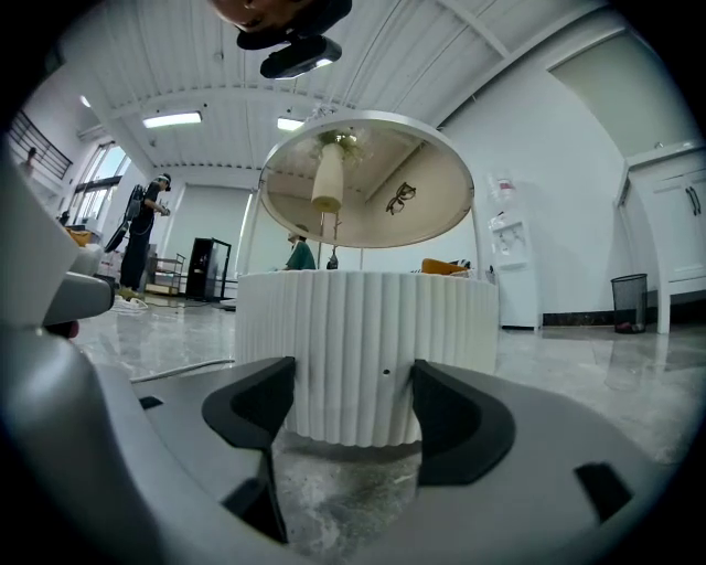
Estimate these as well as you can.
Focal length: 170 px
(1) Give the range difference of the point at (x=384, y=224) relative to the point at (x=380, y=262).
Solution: -8.4 feet
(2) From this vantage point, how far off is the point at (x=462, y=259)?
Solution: 5.2 feet
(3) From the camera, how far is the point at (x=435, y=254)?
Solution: 6.4 feet
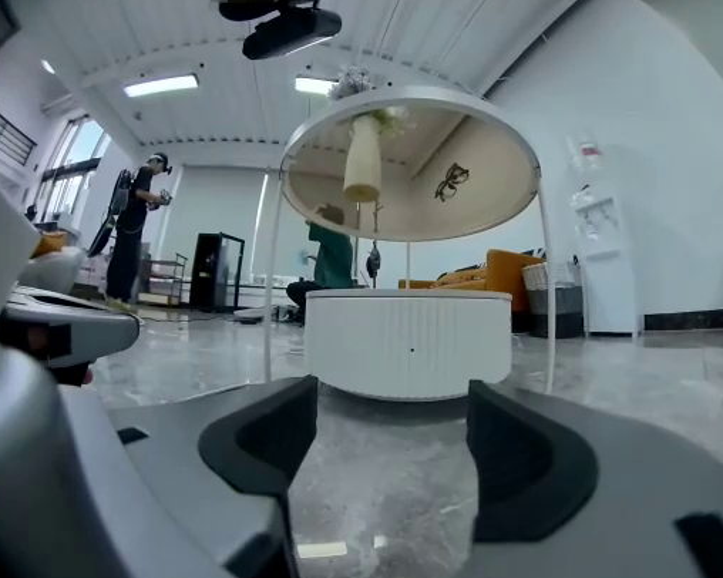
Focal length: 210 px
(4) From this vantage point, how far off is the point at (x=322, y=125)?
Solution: 0.9 feet
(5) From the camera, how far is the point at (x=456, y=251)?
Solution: 8.2 feet
